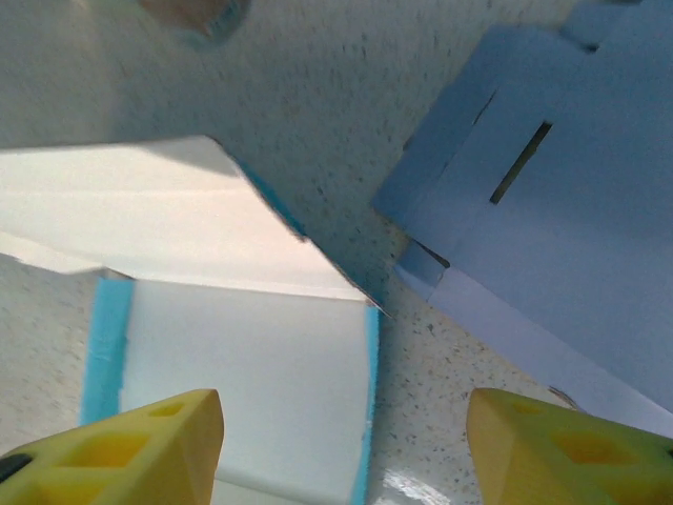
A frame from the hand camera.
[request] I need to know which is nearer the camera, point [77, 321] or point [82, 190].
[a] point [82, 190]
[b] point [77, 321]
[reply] a
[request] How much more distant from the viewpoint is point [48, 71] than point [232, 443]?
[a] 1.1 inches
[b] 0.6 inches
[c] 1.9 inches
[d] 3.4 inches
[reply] d
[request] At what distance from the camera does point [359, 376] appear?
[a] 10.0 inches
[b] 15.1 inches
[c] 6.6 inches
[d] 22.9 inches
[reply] a
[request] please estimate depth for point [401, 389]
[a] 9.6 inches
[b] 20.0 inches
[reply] a
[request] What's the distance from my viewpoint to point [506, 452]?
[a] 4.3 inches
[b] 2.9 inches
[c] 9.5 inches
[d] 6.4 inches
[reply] b
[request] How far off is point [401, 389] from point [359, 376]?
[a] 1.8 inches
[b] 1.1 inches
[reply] b
